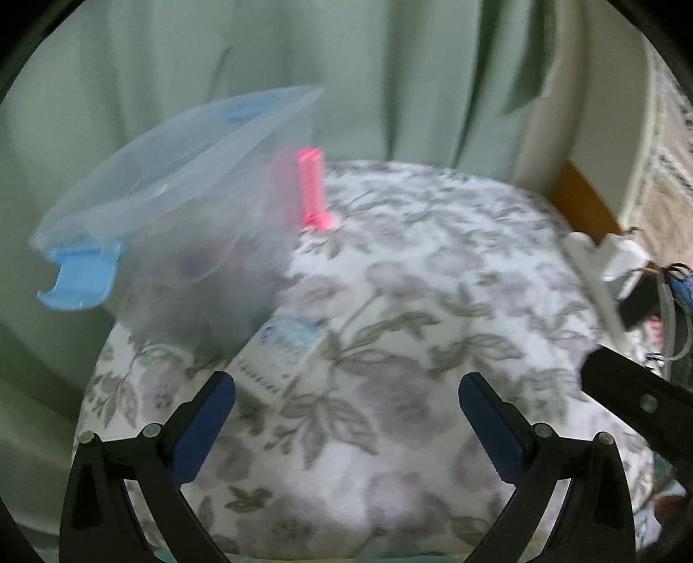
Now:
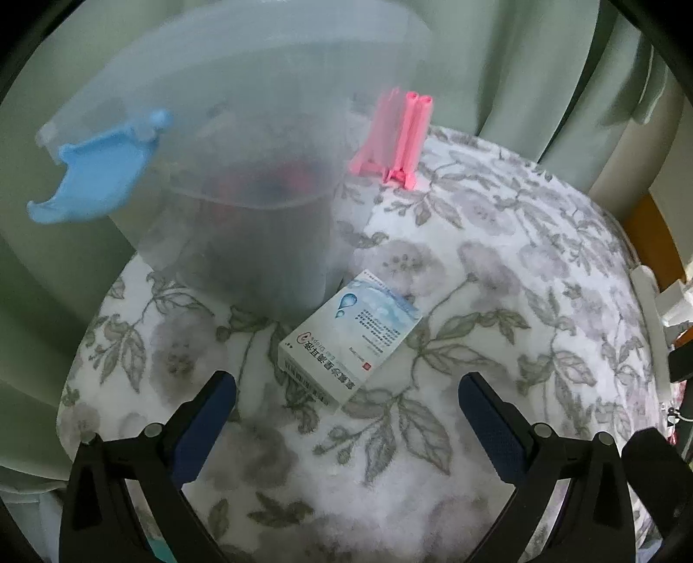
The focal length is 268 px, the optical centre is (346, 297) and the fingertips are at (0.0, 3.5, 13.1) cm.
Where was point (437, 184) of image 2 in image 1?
[350, 218]
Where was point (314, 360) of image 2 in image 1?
[248, 378]
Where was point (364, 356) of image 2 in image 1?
[282, 370]
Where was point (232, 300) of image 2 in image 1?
[193, 347]
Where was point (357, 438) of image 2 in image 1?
[294, 433]
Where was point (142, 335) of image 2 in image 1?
[132, 384]
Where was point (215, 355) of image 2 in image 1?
[187, 389]
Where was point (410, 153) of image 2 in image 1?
[316, 201]
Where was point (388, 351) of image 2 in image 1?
[299, 364]
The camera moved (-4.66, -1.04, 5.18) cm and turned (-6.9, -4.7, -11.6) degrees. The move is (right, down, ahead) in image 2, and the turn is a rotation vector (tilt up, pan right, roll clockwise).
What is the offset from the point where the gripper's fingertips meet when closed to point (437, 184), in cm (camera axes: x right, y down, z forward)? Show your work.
Match in image 1: (350, 218)
Lens distortion: too large to triangulate
Depth ≈ 26.7 cm
Right of the camera ≈ 10.1 cm
Down from the camera ≈ -12.5 cm
Offset = (right, down, depth) - fingertips = (10.1, -12.5, 26.7) - (0.0, 3.5, 13.1) = (10.1, -16.0, 13.6) cm
Between the fingers? no
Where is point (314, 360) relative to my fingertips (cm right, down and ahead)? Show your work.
Match in image 1: (248, 378)
Lens distortion: too large to triangulate
Depth ≈ 13.6 cm
Right of the camera = (x - centre x) · depth / focal length = (314 - 346) · 13.6 / 268 = -1.6 cm
Down from the camera = (y - centre y) · depth / focal length = (360 - 297) · 13.6 / 268 = 3.2 cm
Offset = (right, down, depth) - fingertips = (-1.6, 3.2, 13.6) - (0.0, 3.5, 13.1) = (-1.6, -0.3, 0.5) cm
Between the fingers? maybe
